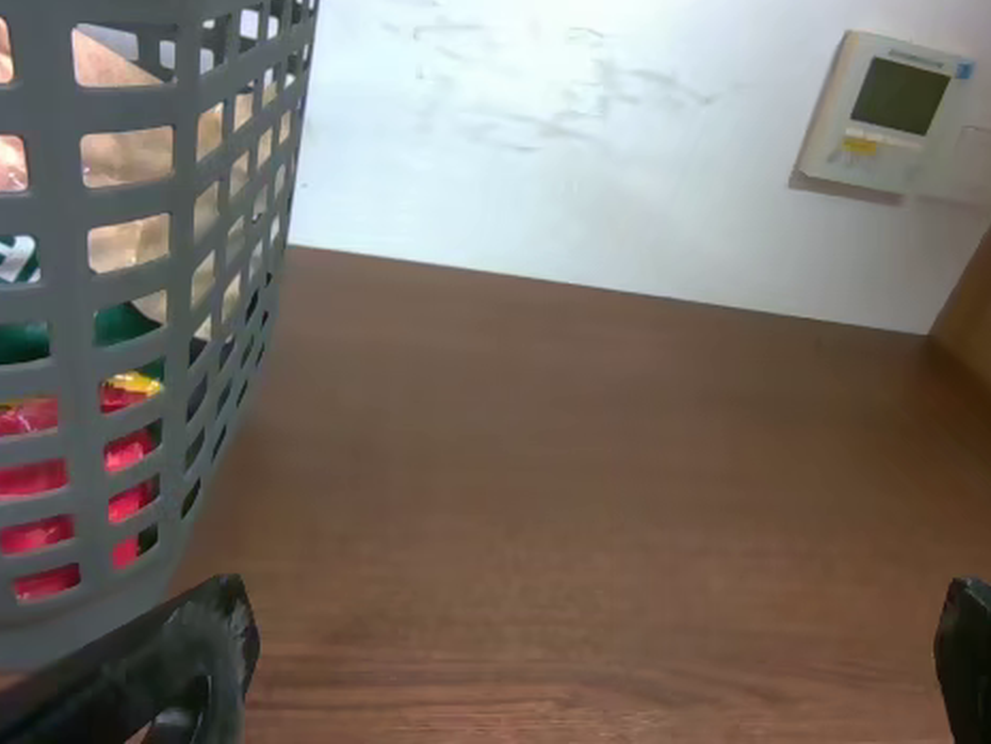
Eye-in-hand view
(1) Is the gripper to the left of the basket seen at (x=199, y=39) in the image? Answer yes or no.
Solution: no
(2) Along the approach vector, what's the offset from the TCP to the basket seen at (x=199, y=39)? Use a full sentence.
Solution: Ignoring sideways offset, the basket seen at (x=199, y=39) is ahead of the fingertips along the gripper's pointing direction by 109mm.
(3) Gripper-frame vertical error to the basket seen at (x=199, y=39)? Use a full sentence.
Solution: The up/down move of the end effector in its own frame that lines it up with the basket seen at (x=199, y=39) is 72mm up.
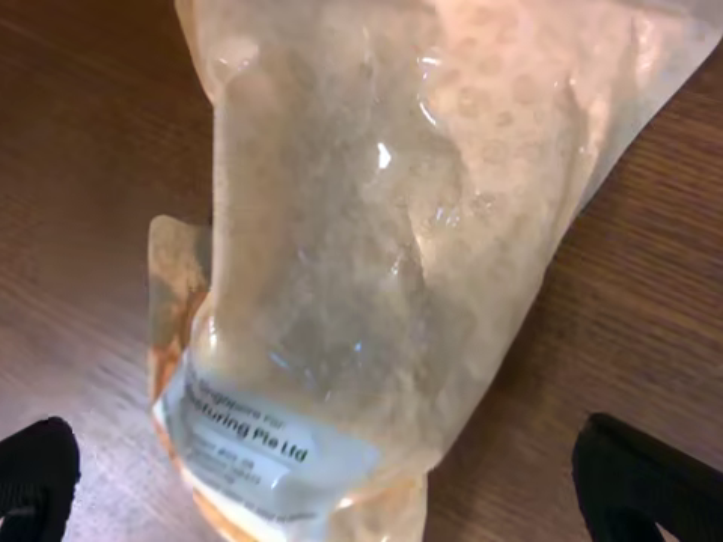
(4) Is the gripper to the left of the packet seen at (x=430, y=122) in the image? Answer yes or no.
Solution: yes
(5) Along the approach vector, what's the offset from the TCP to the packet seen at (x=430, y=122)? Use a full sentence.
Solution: Ignoring sideways offset, the packet seen at (x=430, y=122) is ahead of the fingertips along the gripper's pointing direction by 48mm.
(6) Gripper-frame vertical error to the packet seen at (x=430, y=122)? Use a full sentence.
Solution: The up/down move of the end effector in its own frame that lines it up with the packet seen at (x=430, y=122) is 53mm up.
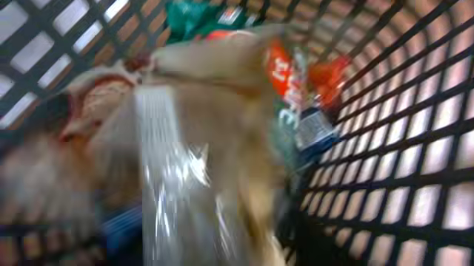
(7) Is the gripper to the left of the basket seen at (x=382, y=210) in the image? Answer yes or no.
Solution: yes
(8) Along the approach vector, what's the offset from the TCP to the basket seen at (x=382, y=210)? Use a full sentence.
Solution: Ignoring sideways offset, the basket seen at (x=382, y=210) is ahead of the fingertips along the gripper's pointing direction by 53mm.
